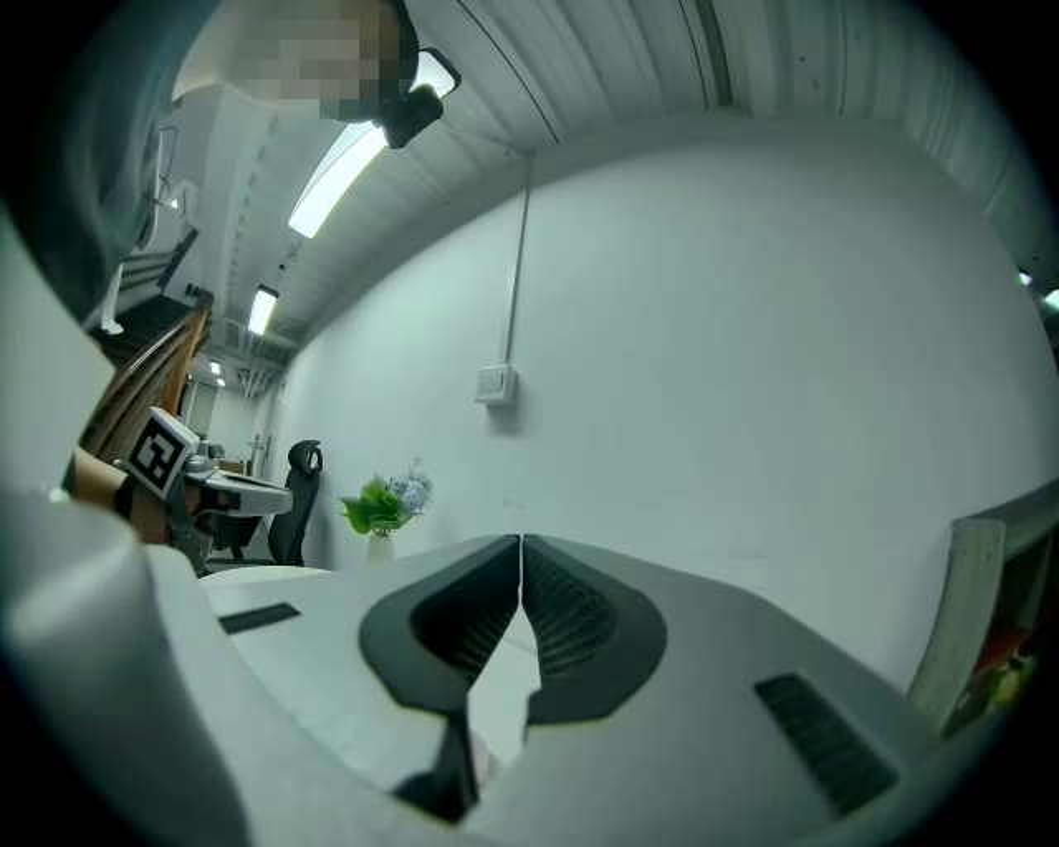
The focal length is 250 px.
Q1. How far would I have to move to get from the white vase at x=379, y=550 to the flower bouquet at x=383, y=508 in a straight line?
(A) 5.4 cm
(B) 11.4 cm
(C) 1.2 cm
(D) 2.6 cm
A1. B

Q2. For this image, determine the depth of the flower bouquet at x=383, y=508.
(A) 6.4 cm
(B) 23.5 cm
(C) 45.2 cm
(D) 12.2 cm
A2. C

